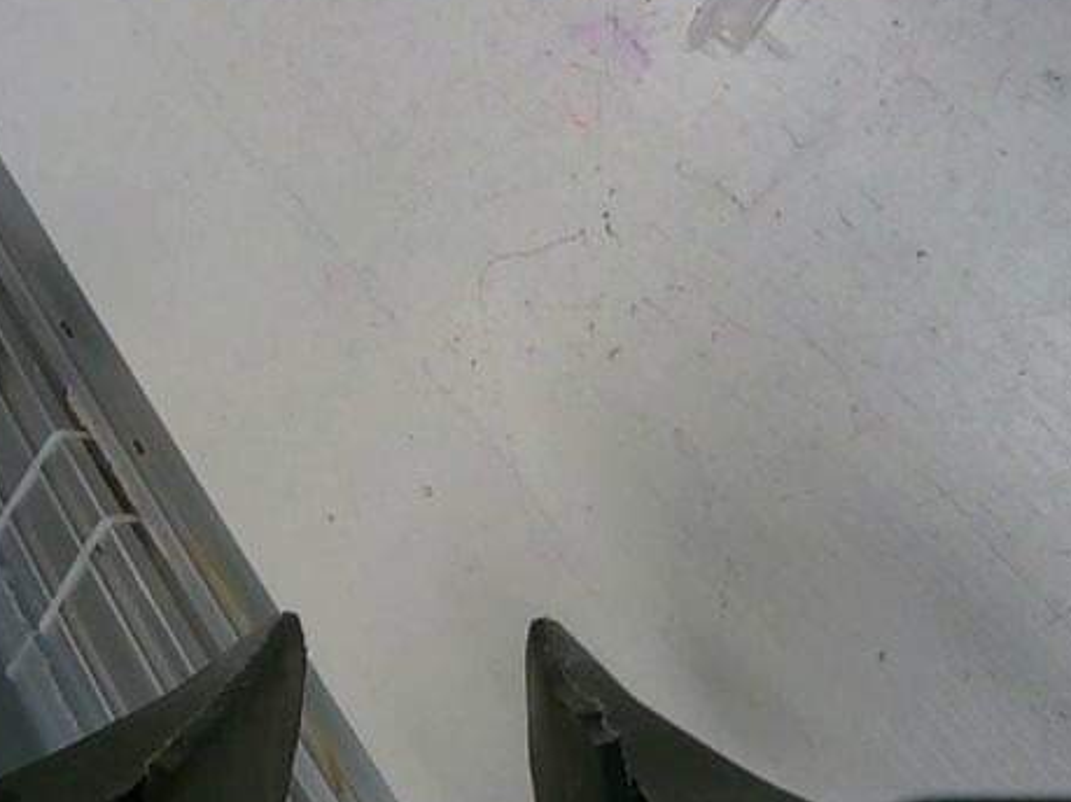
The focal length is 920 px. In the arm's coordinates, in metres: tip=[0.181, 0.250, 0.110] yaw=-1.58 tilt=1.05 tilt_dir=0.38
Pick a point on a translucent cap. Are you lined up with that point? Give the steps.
Translucent cap: pixel (743, 1)
Where the gripper would land, going straight down: (635, 620)
Gap right in the image ≈ 0.030 m
Gap up in the image ≈ 0.147 m
Image right, in the arm's axes = (cos(yaw), sin(yaw)) = (cos(-1.58), sin(-1.58)) = (-0.009, -1.000)
Image up, in the arm's axes = (-sin(yaw), cos(yaw)) = (1.000, -0.009)
Move = gap right × image right + gap up × image up = 0.030 × (-0.009, -1.000) + 0.147 × (1.000, -0.009) = (0.147, -0.031) m
New position = tip + move = (0.181, 0.250) + (0.147, -0.031) = (0.328, 0.219) m
Length of the move = √(0.147² + (-0.031)²) = 0.150 m
Lined up (within 0.02 m)? 0.150 ≥ 0.02, so no
